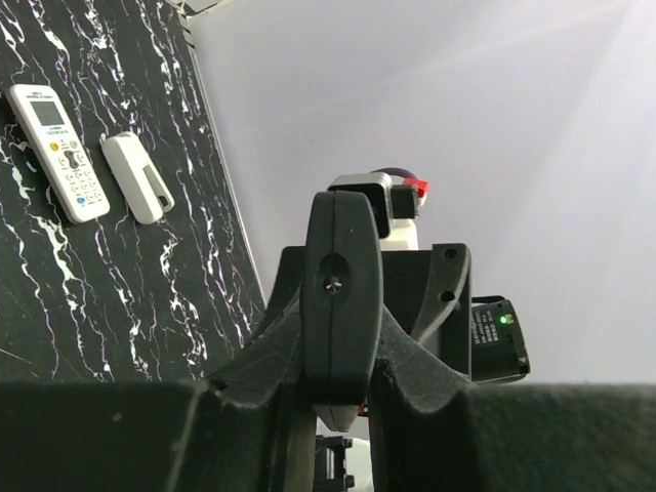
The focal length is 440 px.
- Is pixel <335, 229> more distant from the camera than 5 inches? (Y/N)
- N
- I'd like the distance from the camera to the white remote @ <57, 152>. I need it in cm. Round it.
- 42 centimeters
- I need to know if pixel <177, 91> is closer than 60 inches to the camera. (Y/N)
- Y
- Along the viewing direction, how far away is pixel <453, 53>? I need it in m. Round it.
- 0.75 meters
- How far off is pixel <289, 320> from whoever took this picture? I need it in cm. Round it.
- 12 centimeters
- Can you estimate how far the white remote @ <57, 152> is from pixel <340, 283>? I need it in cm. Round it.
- 44 centimeters
